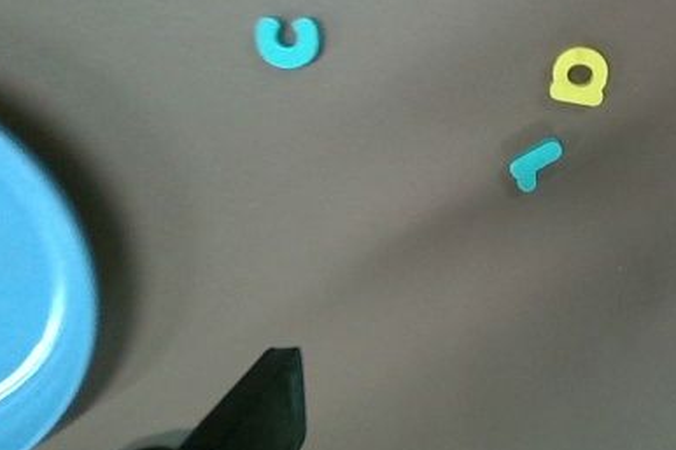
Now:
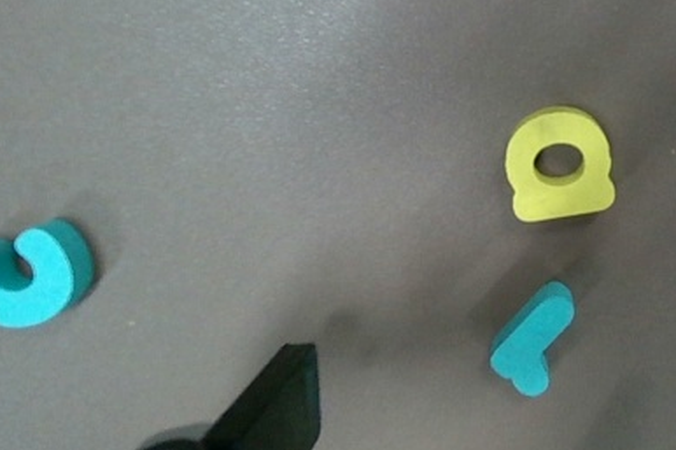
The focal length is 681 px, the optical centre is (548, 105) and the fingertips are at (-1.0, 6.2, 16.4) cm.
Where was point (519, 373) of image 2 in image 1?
[521, 177]
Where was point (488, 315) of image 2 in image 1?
[514, 145]
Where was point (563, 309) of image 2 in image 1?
[556, 149]
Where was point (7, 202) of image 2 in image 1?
[292, 1]
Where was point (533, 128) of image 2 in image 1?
[574, 53]
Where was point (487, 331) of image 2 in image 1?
[511, 152]
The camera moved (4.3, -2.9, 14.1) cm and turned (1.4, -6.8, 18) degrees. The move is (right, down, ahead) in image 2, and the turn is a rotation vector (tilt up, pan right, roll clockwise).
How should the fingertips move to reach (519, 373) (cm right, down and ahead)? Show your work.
Same point in image 1: (521, 177)
Lens distortion: small
Without the rotation = (521, 177) rotated by (-1.4, 6.8, -18) degrees = (627, 186)
Parallax in y = 186 - 373 = -187 px
Pixels from centre = 186 - 105 = 81 px
Depth = (focal length * move down - pixels from centre * move ahead) / parallax = (681 * (-2.9) - 81 * 14.1) / (-187) = (-1974.9 - 1142.1) / (-187) = -3117 / (-187) = 16.7 cm
Right of the camera = (x - centre x) * depth / focal length = (519 - 548) * 16.7 / 681 = -0.7 cm
Down from the camera = (y - centre y) * depth / focal length = (373 - 105) * 16.7 / 681 = 6.6 cm
From the fingertips = (right, down, depth) - fingertips = (-0.7, 6.6, 16.7) - (-1.0, 6.2, 16.4) = (0.3, 0.4, 0.3) cm
Is that point where the fingertips would close? yes
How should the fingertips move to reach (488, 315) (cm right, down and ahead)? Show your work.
Same point in image 1: (514, 145)
Lens distortion: small
Without the rotation = (514, 145) rotated by (-1.4, 6.8, -18) degrees = (610, 158)
Parallax in y = 158 - 315 = -157 px
Pixels from centre = 158 - 105 = 53 px
Depth = (focal length * move down - pixels from centre * move ahead) / parallax = (681 * (-2.9) - 53 * 14.1) / (-157) = (-1974.9 - 747.3) / (-157) = -2722.2 / (-157) = 17.3 cm
Right of the camera = (x - centre x) * depth / focal length = (488 - 548) * 17.3 / 681 = -1.5 cm
Down from the camera = (y - centre y) * depth / focal length = (315 - 105) * 17.3 / 681 = 5.3 cm
From the fingertips = (right, down, depth) - fingertips = (-1.5, 5.3, 17.3) - (-1.0, 6.2, 16.4) = (-0.5, -0.9, 0.9) cm
Is that point where the fingertips would close? maybe
